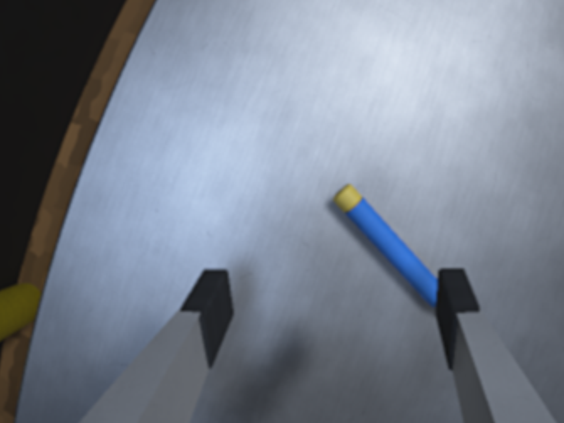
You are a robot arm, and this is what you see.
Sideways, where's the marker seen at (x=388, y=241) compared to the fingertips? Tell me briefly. 2.4 cm to the right to line up with the marker seen at (x=388, y=241).
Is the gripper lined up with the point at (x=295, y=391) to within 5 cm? no
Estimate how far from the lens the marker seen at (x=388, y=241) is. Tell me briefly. I'd estimate 25.0 cm.
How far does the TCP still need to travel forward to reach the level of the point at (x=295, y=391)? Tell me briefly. About 5.4 cm.
